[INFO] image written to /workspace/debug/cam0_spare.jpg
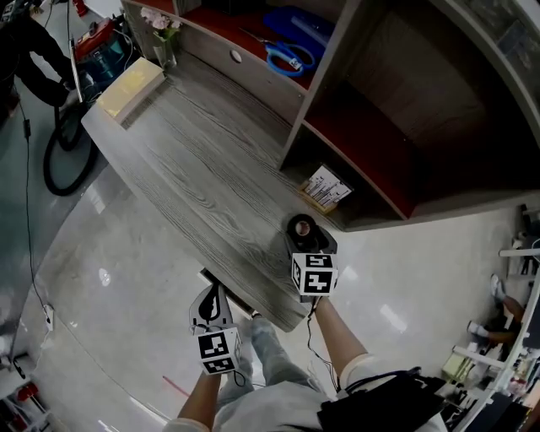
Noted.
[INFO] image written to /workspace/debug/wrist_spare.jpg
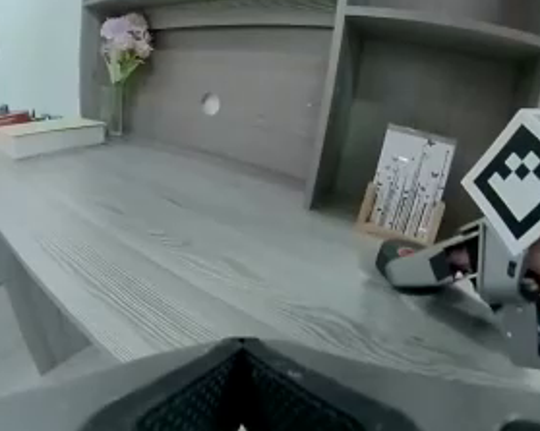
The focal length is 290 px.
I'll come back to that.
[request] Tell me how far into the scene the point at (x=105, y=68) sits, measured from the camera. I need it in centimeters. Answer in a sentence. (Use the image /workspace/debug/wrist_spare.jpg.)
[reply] The camera's distance to the point at (x=105, y=68) comes out to 58.8 centimetres.
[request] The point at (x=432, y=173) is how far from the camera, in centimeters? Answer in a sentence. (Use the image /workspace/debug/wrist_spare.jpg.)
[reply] The point at (x=432, y=173) sits 35.2 centimetres from the camera.
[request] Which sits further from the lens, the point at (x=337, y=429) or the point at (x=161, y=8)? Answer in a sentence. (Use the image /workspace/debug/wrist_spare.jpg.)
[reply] Of the pair the point at (x=161, y=8) and the point at (x=337, y=429), the one farther out is the point at (x=161, y=8).
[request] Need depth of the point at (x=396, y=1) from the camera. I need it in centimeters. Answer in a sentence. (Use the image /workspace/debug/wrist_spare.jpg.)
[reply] The distance from the camera to the point at (x=396, y=1) is 38.0 centimetres.
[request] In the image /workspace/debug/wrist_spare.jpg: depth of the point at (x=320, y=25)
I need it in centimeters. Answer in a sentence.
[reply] The range from the camera to the point at (x=320, y=25) is 43.9 centimetres.
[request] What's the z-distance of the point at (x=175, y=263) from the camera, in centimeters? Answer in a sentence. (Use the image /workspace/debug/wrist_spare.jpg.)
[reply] The range from the camera to the point at (x=175, y=263) is 25.3 centimetres.
